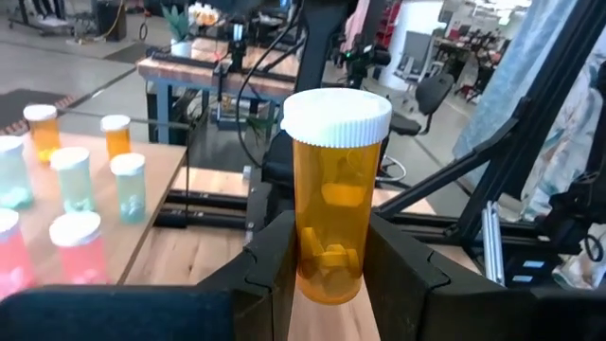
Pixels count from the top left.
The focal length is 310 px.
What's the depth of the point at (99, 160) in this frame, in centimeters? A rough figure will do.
Estimated at 36cm.
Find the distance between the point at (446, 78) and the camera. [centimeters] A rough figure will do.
Depth: 223cm.
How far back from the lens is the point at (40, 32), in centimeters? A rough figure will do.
It's roughly 456cm from the lens.
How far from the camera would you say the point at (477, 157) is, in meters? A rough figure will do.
It's 0.51m away.
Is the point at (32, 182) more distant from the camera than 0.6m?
No
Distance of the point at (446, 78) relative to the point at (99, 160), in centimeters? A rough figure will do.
Approximately 236cm.
